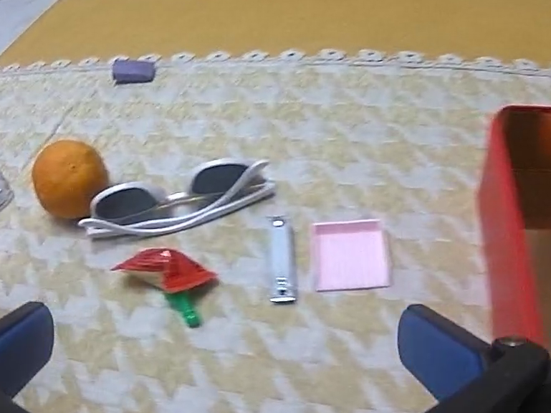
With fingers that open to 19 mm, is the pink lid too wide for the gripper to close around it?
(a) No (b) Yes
b
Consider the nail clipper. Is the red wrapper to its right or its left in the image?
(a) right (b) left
b
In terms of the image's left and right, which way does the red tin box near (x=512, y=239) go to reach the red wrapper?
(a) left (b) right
a
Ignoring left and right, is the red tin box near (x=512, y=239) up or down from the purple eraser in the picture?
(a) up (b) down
b
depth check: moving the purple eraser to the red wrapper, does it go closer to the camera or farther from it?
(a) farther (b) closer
b
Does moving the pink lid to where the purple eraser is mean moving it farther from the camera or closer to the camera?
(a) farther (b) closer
a
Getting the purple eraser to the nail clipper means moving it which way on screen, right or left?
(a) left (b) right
b
